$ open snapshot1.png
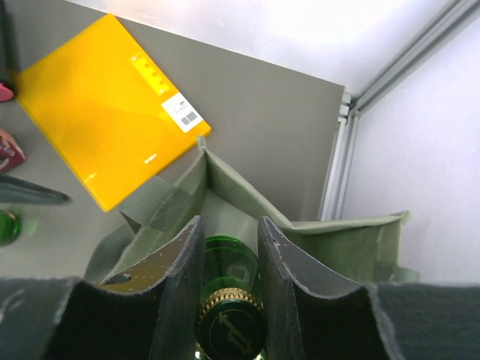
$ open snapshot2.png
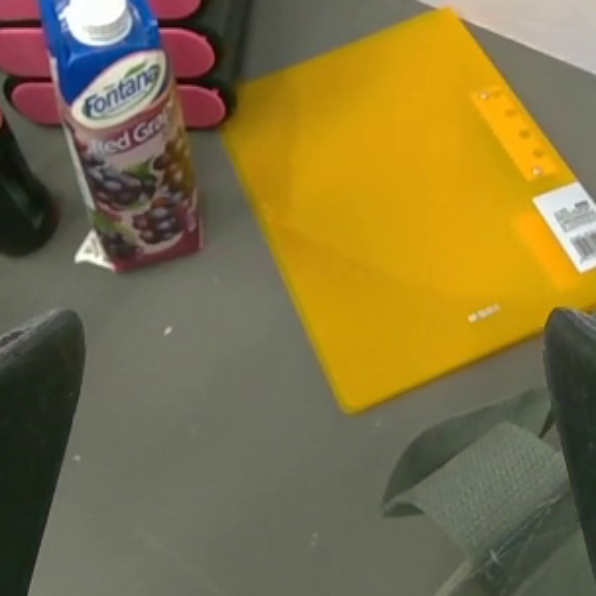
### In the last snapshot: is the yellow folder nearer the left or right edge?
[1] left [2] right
2

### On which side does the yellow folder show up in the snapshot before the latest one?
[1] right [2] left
2

